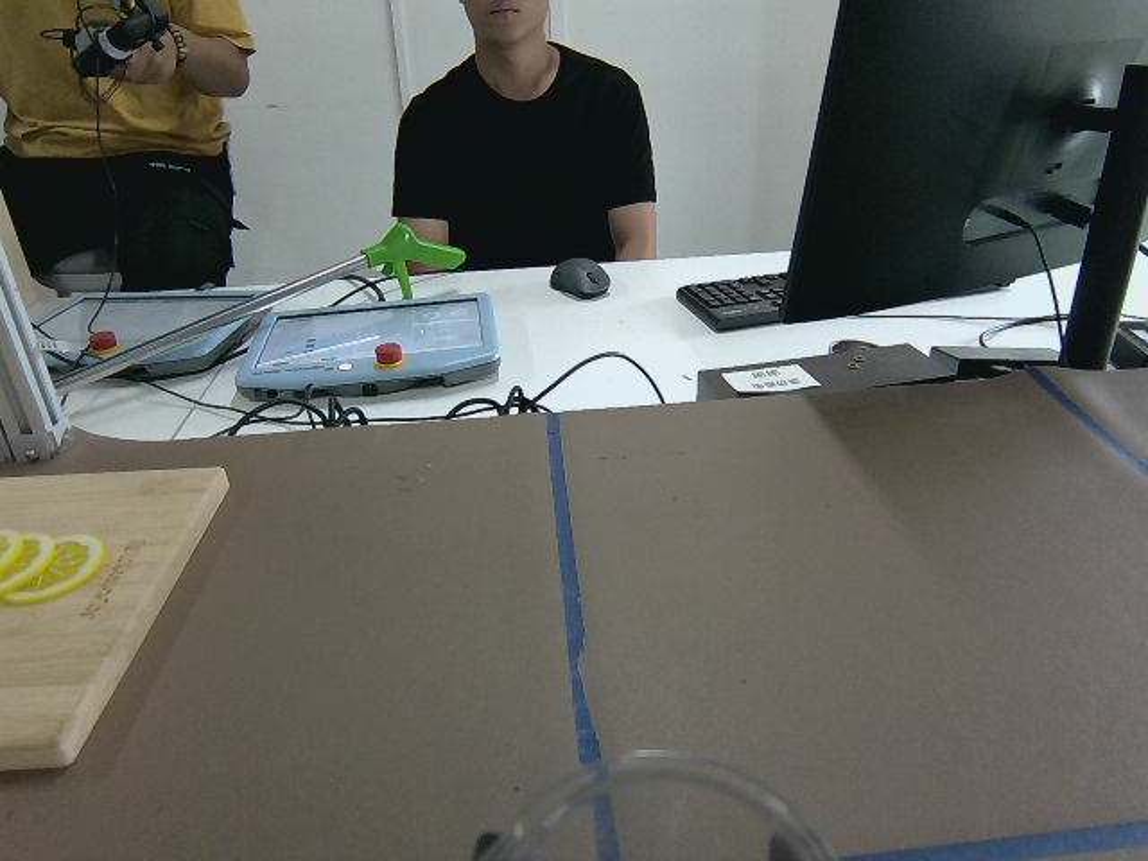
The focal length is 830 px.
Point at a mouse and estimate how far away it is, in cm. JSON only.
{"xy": [576, 277], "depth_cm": 119.6}
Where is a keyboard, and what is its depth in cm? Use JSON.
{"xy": [739, 304], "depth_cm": 110.0}
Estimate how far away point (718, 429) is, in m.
0.633
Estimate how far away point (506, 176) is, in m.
1.468
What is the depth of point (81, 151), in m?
1.496
